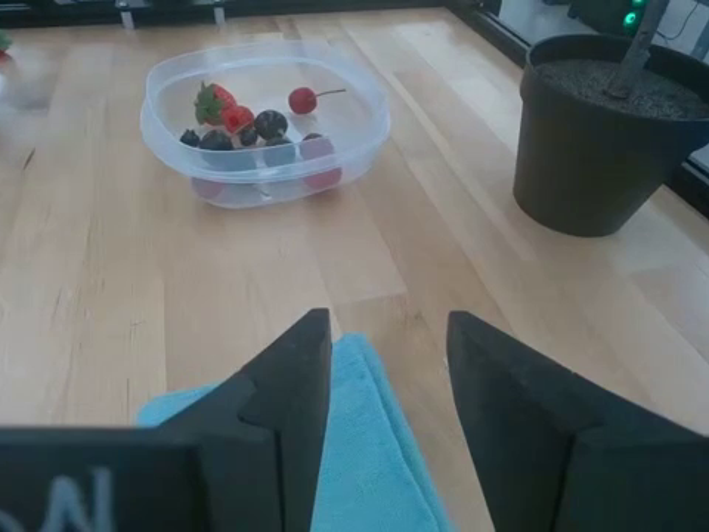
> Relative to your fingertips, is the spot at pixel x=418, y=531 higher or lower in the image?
lower
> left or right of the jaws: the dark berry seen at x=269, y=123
left
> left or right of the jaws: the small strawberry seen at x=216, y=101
left
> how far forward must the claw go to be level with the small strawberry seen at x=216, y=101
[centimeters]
30.2 cm
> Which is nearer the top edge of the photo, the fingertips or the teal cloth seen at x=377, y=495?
the fingertips
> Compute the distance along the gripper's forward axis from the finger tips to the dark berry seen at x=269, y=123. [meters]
0.291 m
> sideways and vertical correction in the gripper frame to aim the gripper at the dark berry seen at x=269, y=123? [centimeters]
left 6.9 cm / up 2.9 cm
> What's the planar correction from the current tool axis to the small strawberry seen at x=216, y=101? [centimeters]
left 11.2 cm / up 4.5 cm
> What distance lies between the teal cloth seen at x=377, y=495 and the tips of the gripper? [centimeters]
9.7 cm
